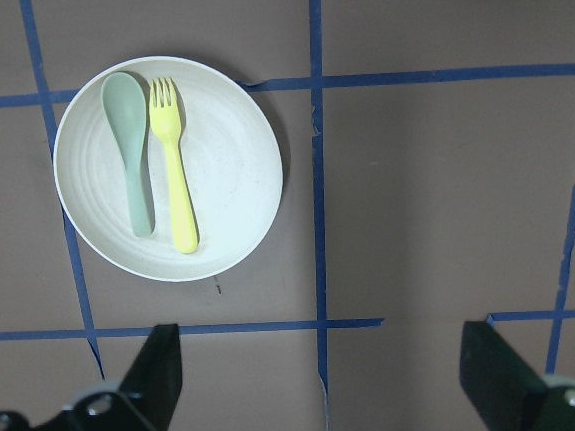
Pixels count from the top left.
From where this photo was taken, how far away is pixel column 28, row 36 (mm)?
395 millimetres
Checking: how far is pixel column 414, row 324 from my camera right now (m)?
0.471 metres
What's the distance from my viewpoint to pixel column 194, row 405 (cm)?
50.2 centimetres
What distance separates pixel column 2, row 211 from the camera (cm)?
44.0 centimetres
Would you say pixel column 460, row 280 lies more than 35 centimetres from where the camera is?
yes
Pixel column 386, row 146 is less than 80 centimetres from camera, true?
yes
